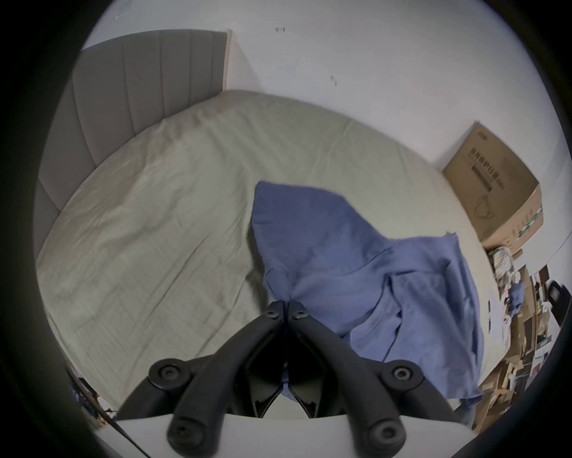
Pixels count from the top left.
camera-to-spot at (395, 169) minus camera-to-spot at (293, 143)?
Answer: The spot at (395, 169) is farther by 3.2 inches.
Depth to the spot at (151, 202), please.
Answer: It's 8.7 inches away.
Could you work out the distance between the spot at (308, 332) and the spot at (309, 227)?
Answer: Around 7.0 inches, point to point.
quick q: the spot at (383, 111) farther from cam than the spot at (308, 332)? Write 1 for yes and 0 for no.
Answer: 1
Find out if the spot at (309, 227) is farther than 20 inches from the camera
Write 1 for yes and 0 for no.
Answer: 0
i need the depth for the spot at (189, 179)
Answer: Estimated at 10.4 inches.
